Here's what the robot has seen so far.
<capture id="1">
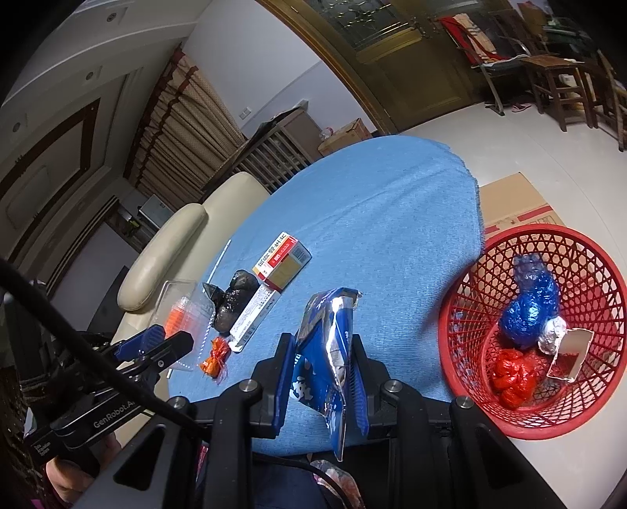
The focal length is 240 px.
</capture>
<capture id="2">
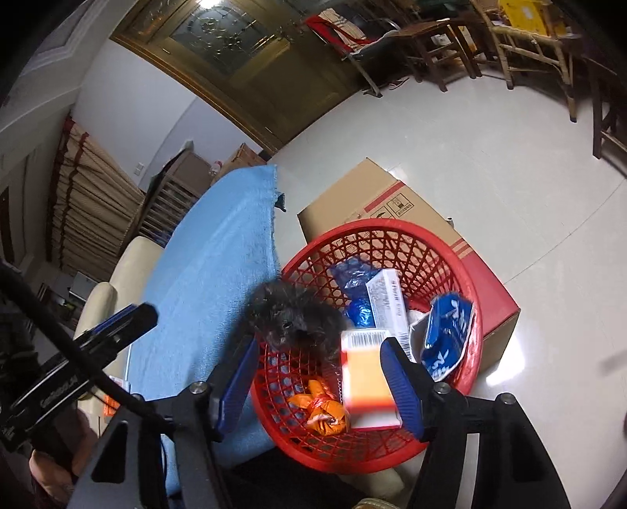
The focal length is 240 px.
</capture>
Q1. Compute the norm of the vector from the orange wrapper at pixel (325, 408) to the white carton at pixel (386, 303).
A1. Approximately 12.6 cm.

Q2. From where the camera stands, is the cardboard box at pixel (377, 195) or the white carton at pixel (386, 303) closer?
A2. The white carton.

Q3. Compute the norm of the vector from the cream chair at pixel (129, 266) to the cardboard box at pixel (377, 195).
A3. Approximately 111.8 cm.

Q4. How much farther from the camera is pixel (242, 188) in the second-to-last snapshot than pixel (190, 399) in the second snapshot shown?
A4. 101.3 cm.

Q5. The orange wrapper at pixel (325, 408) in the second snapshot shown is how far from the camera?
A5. Approximately 22.4 cm.

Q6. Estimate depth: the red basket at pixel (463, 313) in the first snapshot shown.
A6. Approximately 25.1 cm.

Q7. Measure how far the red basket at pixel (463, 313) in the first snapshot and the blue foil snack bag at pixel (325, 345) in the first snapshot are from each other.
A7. Approximately 23.2 cm.

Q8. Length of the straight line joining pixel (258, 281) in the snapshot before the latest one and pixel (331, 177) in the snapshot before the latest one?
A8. Approximately 34.6 cm.

